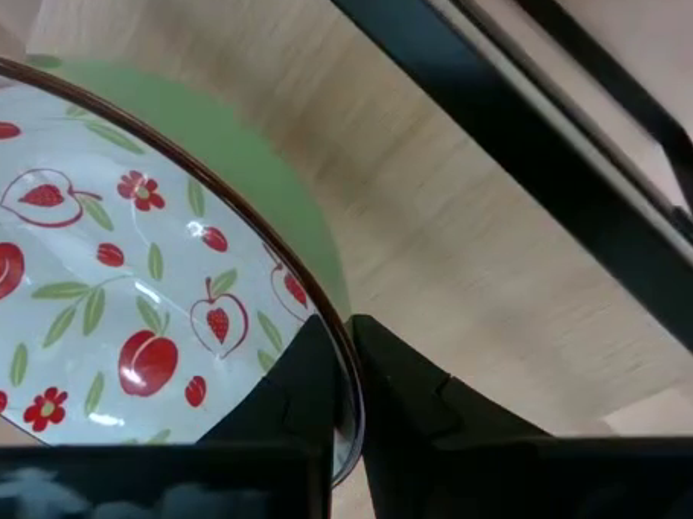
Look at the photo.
### Checking: how far is point 652,99 from my camera right now?
23.8 cm.

### Need depth of point 383,73 from the camera.
12.0 cm.

### Point 652,99 from point 210,26, distance?
20.9 cm.

### At what distance from the camera does point 437,37 appear?
8.2 cm.

### Can you tell how far point 655,73 is from the camera?
23.3 cm.

### Depth-wise, which is further back, point 210,26 or point 328,352?
Point 210,26.

### Is point 268,50 out past 30 cm from the camera? Answer yes or no.
No.

